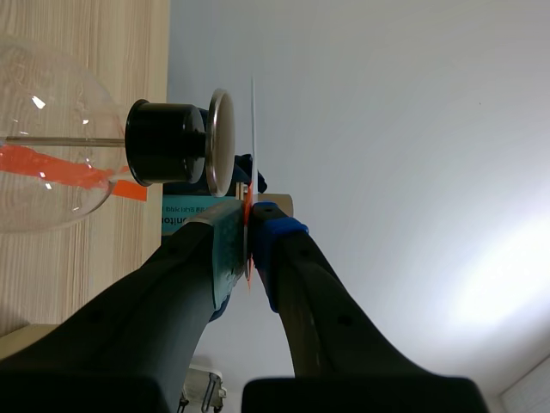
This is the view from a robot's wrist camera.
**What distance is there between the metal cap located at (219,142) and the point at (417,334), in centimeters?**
~198.3 cm.

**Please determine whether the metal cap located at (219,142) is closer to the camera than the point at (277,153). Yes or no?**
Yes.

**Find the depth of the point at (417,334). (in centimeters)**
~182.0 cm.

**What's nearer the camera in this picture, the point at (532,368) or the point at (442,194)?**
The point at (442,194).

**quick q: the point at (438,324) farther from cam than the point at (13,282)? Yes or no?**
Yes.

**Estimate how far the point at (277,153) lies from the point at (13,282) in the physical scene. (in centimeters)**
~92.5 cm.

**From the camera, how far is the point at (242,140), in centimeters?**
~108.7 cm.

